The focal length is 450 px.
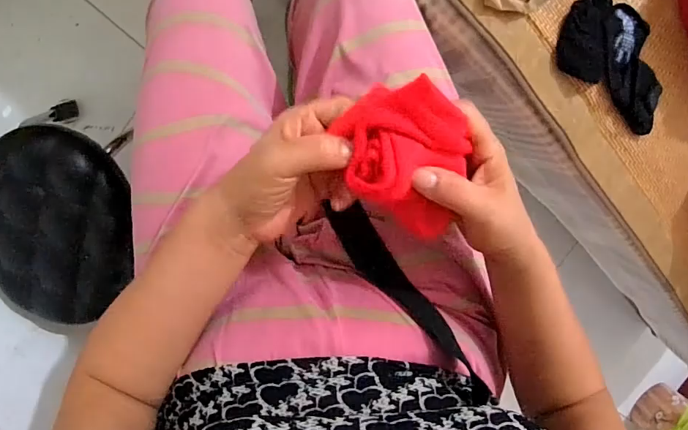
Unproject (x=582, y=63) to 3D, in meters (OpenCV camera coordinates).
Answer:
(0.274, -0.167, 0.442)

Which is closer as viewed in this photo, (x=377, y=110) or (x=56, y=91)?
(x=377, y=110)

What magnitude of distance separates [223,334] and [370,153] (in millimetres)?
182

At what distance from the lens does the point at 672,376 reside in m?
1.26

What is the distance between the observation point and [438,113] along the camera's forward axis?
0.882ft

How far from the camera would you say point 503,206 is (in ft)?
0.99

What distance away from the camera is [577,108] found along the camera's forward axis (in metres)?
0.46

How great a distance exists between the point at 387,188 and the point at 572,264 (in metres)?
1.00

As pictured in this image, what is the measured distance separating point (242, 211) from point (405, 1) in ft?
0.85

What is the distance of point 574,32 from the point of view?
0.43 metres

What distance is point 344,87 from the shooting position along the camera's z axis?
393mm

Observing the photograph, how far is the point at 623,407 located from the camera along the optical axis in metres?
1.25

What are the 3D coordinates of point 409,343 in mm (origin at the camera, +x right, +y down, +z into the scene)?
(49, 98, 331)

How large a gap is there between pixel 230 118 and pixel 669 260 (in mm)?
624

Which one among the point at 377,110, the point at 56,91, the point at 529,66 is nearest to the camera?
the point at 377,110

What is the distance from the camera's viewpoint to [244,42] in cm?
39.8

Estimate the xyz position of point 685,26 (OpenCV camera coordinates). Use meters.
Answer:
(0.488, -0.251, 0.461)

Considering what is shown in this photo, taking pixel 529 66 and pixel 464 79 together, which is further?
pixel 464 79

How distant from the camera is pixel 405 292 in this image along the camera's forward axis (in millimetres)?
371

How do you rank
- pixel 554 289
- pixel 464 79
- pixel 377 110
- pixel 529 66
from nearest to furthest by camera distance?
pixel 377 110 < pixel 554 289 < pixel 529 66 < pixel 464 79

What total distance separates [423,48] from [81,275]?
563 millimetres

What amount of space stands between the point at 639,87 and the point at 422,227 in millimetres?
368

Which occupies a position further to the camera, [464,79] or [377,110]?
[464,79]
